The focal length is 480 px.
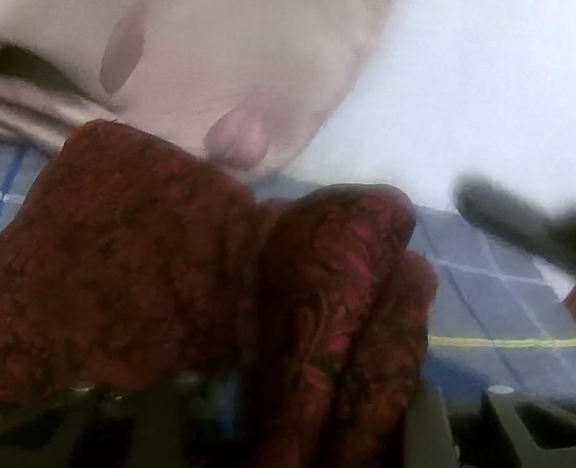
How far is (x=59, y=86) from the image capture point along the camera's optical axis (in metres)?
0.35

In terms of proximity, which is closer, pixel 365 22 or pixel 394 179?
pixel 365 22

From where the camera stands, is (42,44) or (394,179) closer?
(42,44)

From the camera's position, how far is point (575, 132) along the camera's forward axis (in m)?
0.58

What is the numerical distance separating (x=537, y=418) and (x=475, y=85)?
0.52 metres

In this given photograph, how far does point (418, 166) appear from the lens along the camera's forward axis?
0.58 metres

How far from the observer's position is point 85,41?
331mm

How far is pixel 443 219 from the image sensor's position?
1.857ft

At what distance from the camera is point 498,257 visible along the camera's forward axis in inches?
21.13

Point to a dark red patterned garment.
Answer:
[172,276]

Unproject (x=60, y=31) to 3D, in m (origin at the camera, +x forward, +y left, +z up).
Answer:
(0.310, 0.173, 0.153)

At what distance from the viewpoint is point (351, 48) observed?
426mm

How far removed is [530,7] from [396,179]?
276mm

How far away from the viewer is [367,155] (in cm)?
55.8

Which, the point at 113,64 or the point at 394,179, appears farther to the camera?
the point at 394,179

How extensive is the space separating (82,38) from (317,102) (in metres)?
0.22

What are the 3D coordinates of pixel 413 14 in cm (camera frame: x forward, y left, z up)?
(46.7, -13.5, 23.9)

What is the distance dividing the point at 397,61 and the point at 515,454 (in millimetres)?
495
